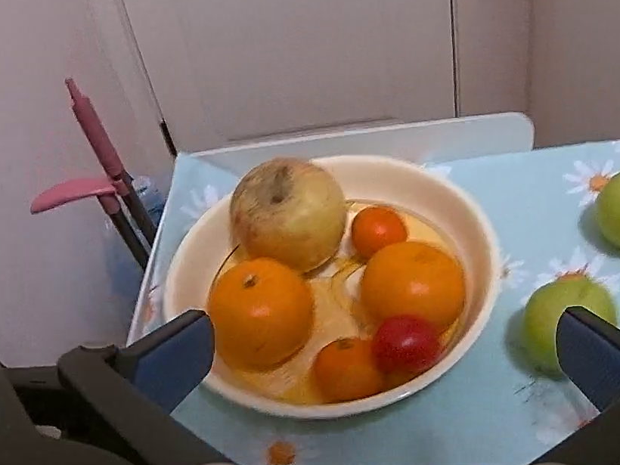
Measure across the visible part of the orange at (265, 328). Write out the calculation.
Physical size: about 5.8 cm
Endpoints: (249, 261), (274, 365)
Apparent size = sqrt((274 - 249)^2 + (365 - 261)^2) = 107 px
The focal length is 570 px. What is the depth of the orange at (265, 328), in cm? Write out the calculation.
Depth = focal length * physical size / apparent size = 570 * 5.8 / 107 = 30.9 cm
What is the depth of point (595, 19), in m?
0.91
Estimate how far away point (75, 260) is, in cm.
98.7
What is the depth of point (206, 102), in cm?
135.0
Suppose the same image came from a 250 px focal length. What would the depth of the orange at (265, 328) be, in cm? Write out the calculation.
Depth = focal length * physical size / apparent size = 250 * 5.8 / 107 = 13.6 cm
